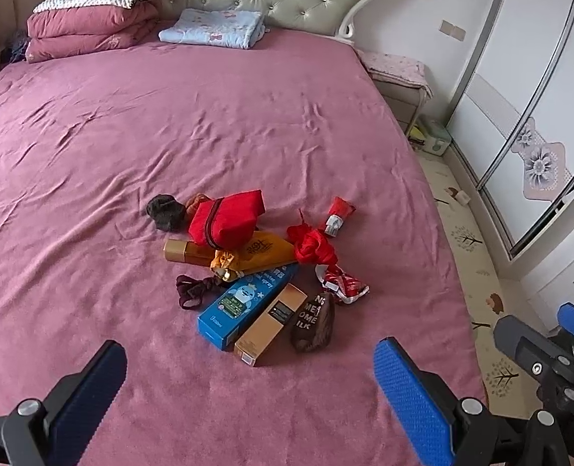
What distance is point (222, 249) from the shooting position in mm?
406

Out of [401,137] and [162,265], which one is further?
[401,137]

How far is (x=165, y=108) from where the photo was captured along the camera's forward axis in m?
0.770

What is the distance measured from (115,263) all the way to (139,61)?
38.35 inches

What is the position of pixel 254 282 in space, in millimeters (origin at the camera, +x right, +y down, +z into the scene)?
(-45, 69, 431)

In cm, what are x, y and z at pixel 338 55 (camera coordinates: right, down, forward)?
(27.8, -88.2, 134.6)

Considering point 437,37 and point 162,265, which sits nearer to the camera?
point 162,265

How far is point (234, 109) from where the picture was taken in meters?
0.812

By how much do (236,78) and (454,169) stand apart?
162.0 cm

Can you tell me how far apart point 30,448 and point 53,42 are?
172.7cm

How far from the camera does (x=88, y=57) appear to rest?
103.0 cm

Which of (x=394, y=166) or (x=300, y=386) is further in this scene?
(x=394, y=166)

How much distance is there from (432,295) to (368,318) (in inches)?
6.54

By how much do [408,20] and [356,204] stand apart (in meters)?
1.711

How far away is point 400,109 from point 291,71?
896mm

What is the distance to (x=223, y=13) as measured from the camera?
134.9cm

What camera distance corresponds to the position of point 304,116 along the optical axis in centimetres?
85.6

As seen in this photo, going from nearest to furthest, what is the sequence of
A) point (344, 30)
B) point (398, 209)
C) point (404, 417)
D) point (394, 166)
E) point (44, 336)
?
point (404, 417), point (44, 336), point (398, 209), point (394, 166), point (344, 30)

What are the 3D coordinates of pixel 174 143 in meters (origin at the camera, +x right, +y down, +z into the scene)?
(-0.257, -0.215, 0.669)

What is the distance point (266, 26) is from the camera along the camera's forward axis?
1487 millimetres

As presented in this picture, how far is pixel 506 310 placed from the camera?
126.9 cm

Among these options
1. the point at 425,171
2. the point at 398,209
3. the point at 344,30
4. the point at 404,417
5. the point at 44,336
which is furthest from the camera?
the point at 425,171

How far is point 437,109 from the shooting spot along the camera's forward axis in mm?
1989
